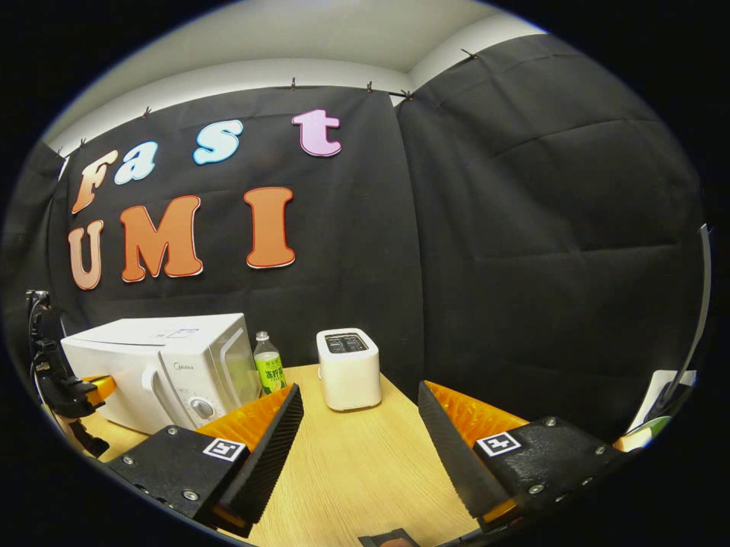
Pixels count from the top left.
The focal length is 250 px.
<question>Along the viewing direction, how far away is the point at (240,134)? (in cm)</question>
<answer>68.5 cm.</answer>
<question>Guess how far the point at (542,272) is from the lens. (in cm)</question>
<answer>51.9 cm.</answer>
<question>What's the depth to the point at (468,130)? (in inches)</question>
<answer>26.5 in.</answer>
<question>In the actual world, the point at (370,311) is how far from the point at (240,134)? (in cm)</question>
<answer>89.9 cm.</answer>
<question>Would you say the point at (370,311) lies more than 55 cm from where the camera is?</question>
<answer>Yes.</answer>
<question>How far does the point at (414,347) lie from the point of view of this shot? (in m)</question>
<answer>0.887 m.</answer>
